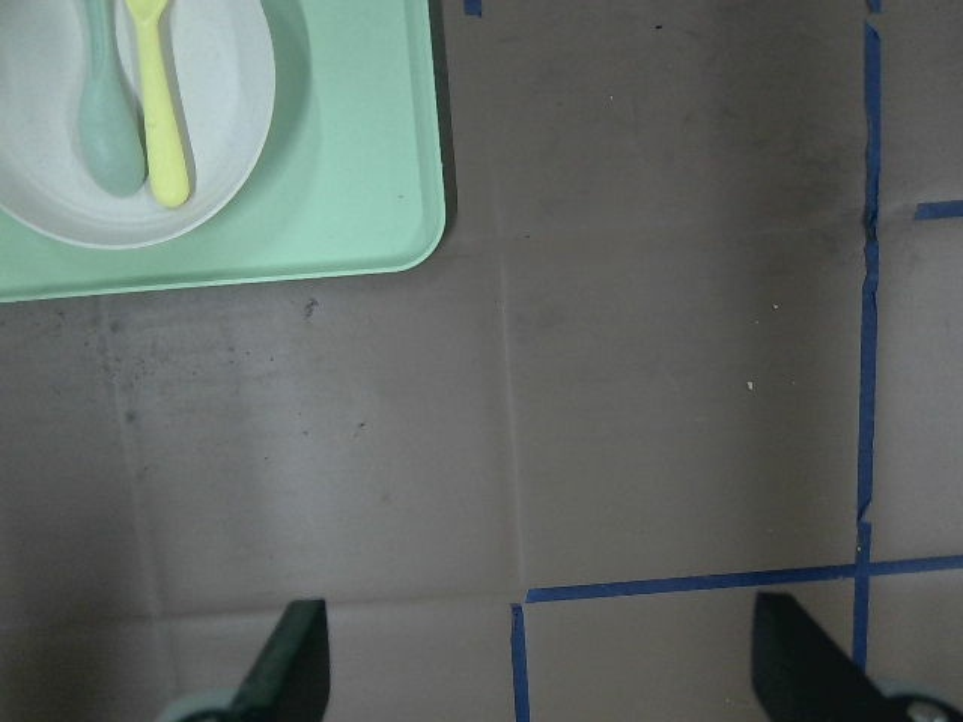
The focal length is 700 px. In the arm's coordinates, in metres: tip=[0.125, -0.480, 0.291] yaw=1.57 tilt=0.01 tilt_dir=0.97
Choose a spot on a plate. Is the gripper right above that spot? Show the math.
Plate: pixel (218, 38)
Going straight down, the gripper lands at: (502, 402)
Offset right in the picture ≈ -0.160 m
Offset up in the picture ≈ 0.223 m
Picture right, in the arm's axes = (cos(yaw), sin(yaw)) = (cos(1.57), sin(1.57)) = (0.001, 1.000)
Picture up, in the arm's axes = (-sin(yaw), cos(yaw)) = (-1.000, 0.001)
Move = offset right · picture right + offset up · picture up = -0.160 · (0.001, 1.000) + 0.223 · (-1.000, 0.001) = (-0.223, -0.160) m
New position = tip + move = (0.125, -0.480) + (-0.223, -0.160) = (-0.098, -0.640) m
Distance to move = √((-0.223)² + (-0.160)²) = 0.274 m
Lined up (within 0.02 m)? 0.274 ≥ 0.02, so no
